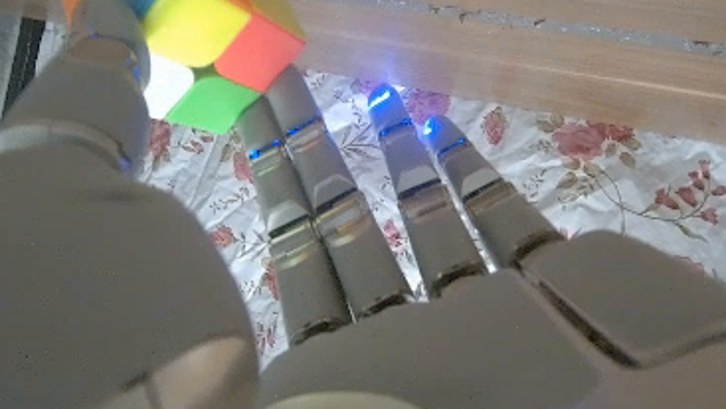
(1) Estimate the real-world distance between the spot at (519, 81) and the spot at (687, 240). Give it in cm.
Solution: 26.5 centimetres
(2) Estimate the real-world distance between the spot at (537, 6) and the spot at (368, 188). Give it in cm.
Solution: 35.3 centimetres
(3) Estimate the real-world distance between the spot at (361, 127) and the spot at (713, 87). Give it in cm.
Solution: 40.6 centimetres
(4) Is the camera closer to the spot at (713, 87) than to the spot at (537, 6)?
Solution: no
